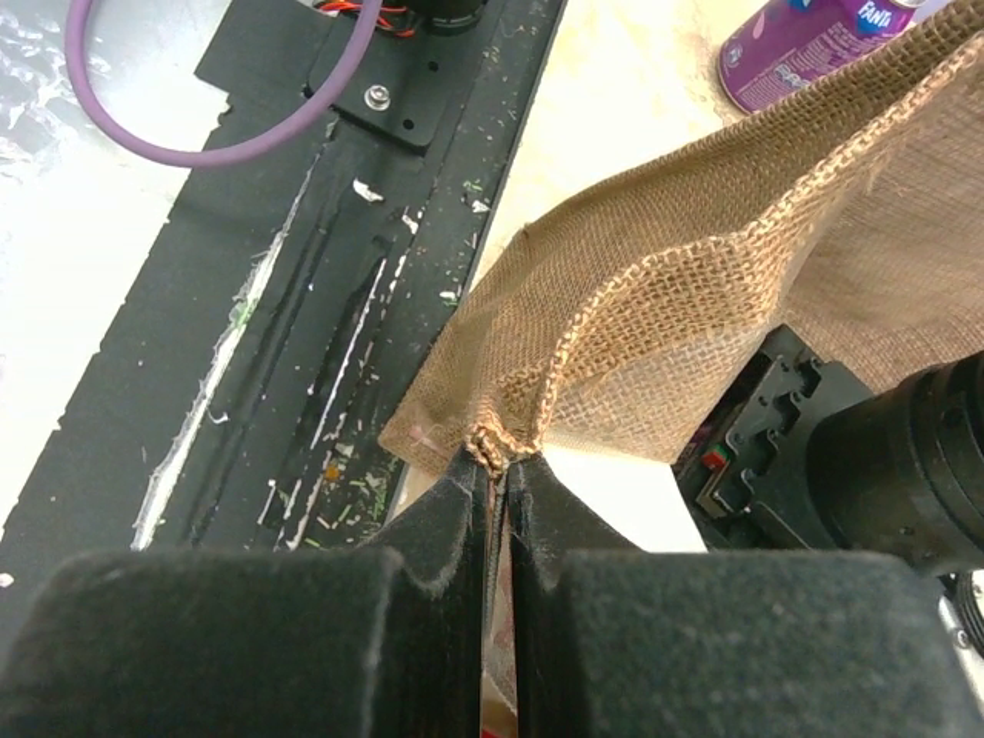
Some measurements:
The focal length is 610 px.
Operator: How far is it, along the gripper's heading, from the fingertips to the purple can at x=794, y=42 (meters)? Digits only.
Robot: 0.308
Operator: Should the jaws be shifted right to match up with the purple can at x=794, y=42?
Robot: Yes
